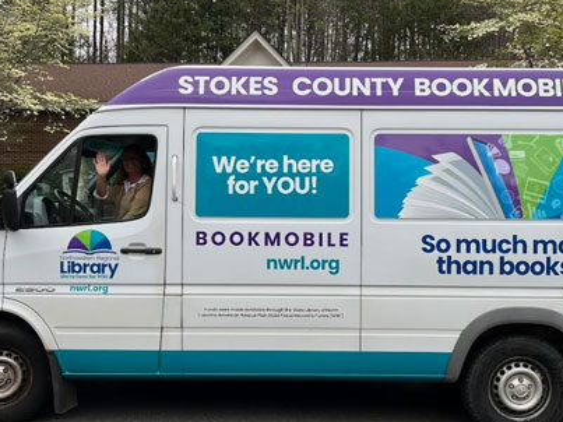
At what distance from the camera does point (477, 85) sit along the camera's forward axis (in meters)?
4.77

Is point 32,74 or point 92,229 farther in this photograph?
point 32,74

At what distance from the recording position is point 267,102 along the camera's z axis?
4.77 m

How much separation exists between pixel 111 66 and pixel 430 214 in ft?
81.2

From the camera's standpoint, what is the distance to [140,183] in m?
4.88

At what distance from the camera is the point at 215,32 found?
115ft

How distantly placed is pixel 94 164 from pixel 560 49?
1251 cm

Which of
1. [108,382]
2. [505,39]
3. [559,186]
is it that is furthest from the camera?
[505,39]

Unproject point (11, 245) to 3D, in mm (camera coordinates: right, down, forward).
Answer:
(-1820, 230, 4822)

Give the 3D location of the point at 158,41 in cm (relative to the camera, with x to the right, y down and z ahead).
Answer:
(-580, -802, 3335)

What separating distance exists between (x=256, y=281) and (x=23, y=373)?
1.75m

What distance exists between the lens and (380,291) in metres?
4.74

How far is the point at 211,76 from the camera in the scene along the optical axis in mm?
4856

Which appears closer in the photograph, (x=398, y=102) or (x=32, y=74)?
(x=398, y=102)

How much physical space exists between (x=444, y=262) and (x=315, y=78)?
1523 millimetres

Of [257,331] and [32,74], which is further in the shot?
[32,74]

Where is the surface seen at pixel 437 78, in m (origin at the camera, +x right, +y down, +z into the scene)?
(1.07, -0.91, 4.81)

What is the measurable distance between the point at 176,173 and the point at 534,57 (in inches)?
508

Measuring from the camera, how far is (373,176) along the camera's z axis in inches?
187

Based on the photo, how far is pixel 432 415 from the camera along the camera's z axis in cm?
529

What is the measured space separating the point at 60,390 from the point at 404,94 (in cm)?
308

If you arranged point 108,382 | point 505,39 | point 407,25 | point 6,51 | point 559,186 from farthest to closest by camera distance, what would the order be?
point 407,25, point 505,39, point 6,51, point 108,382, point 559,186

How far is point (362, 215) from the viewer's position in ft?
15.5
